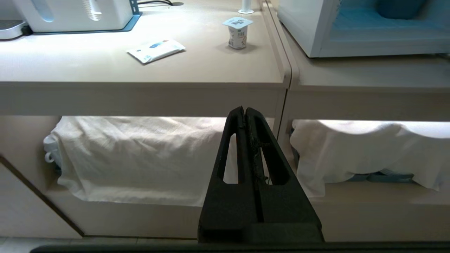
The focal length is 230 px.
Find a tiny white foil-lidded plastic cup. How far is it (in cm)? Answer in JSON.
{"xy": [237, 32], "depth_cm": 56.9}
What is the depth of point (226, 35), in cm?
67.0
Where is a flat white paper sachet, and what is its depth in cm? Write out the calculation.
Pixel: (156, 50)
Edges: (135, 57), (180, 44)
Apparent size = √((180 − 135)² + (57 − 44)²) = 47 px
Real size ≈ 12.2 cm
Depth = focal length × real size / apparent size = 230 × 12.2 / 47 = 59.7 cm
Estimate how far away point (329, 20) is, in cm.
47.4
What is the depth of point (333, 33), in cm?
52.8
